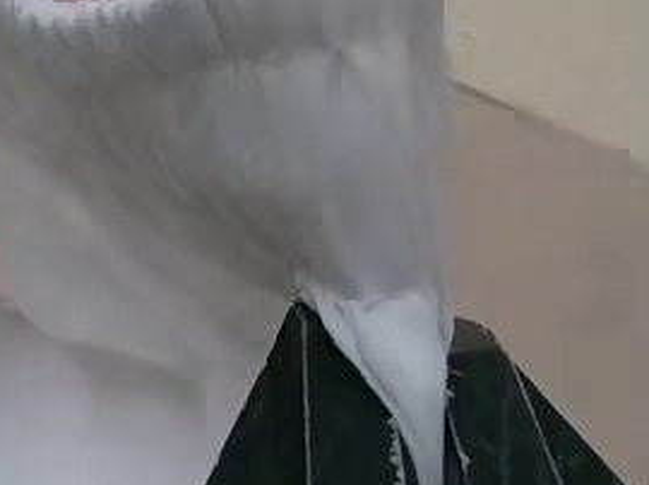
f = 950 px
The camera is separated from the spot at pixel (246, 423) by 3 in.
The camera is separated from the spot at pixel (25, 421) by 9 in.
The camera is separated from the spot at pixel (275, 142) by 3 in.
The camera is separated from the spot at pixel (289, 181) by 3 in.
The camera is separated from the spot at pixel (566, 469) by 3 in.
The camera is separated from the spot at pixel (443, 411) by 3 in.
